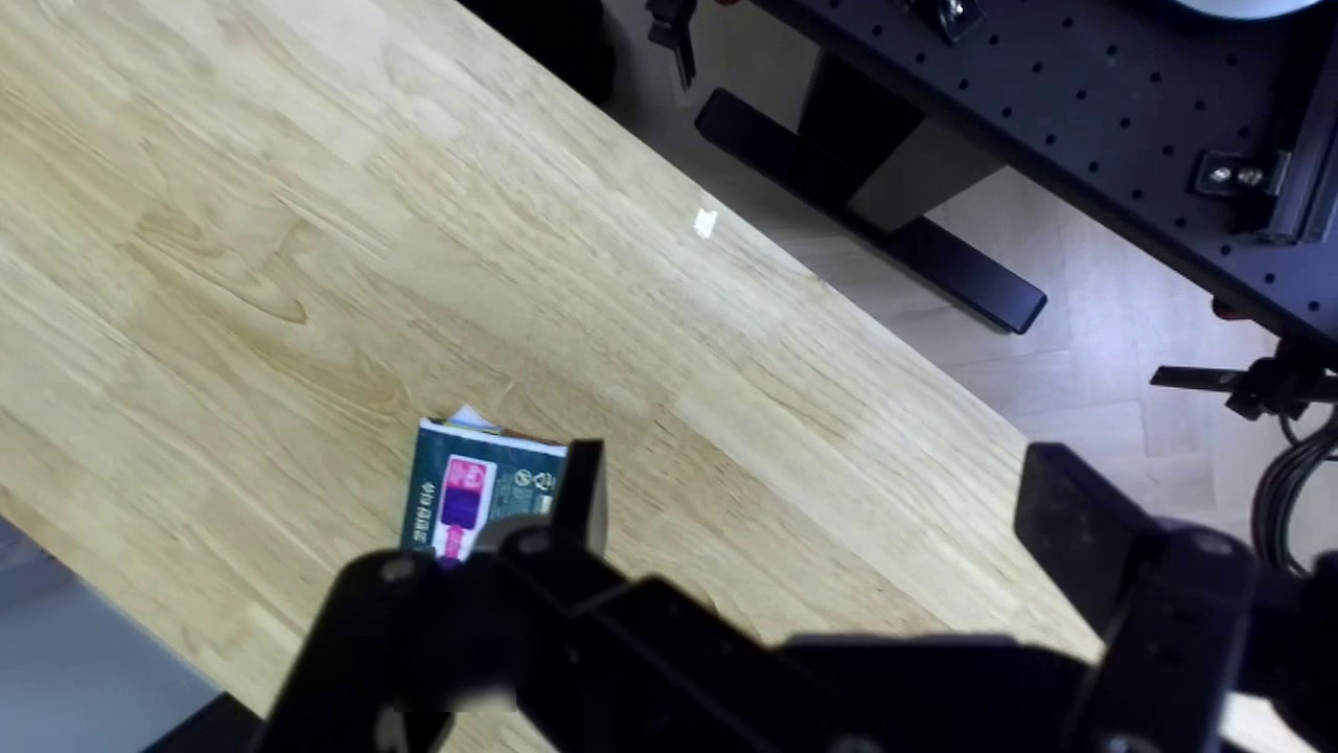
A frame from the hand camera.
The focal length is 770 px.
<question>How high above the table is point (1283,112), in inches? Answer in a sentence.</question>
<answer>Its height is 3.1 in.</answer>
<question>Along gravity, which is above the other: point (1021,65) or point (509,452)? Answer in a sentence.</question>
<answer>Point (1021,65) is higher.</answer>
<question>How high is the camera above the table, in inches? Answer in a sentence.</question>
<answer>It's 21.5 in up.</answer>
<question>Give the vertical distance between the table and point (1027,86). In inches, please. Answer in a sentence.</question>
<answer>It's 2.8 in up.</answer>
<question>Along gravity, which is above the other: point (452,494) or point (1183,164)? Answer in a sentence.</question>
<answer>It's point (1183,164).</answer>
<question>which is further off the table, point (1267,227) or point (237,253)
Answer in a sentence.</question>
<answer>It's point (1267,227).</answer>
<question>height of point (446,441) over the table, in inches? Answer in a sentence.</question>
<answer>Its height is 1.2 in.</answer>
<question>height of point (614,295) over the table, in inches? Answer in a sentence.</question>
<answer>Its height is 0.0 in.</answer>
